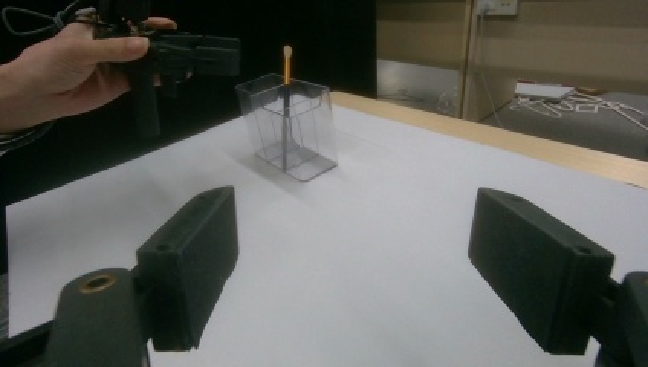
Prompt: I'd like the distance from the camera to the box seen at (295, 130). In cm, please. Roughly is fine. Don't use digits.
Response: Thirty-seven centimetres

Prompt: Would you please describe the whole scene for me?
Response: A white tabletop is seen from between two dark gripper jaws, with a clear plastic container holding a slender upright item with an orange upper part. On the left, someone's hand holds a black device in front of a dark backdrop. Some pale cables lie on a surface in the background on the right.

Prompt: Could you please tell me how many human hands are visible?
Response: There is one human hand visible.

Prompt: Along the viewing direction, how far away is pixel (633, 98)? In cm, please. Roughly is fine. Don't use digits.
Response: One hundred ninety-nine centimetres

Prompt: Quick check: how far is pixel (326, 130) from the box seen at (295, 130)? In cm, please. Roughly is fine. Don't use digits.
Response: Four centimetres

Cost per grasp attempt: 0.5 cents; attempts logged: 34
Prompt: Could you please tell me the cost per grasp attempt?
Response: 0.5 cents

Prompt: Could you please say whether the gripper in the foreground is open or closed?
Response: The gripper is open.

